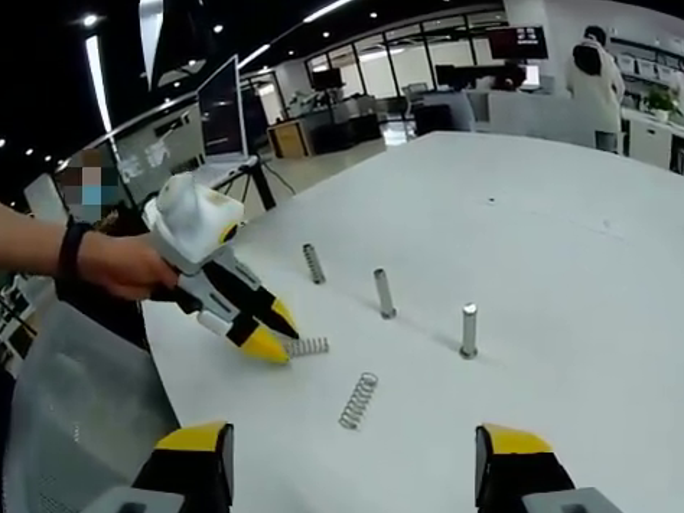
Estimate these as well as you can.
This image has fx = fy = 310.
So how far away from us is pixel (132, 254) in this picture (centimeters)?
24.2 centimeters
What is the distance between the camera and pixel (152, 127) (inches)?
184.0 inches
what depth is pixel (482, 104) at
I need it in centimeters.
194.5 centimeters
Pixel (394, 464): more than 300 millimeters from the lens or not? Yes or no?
no
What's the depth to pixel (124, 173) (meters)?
4.573 meters
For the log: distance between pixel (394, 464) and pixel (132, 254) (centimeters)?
29.4 centimeters
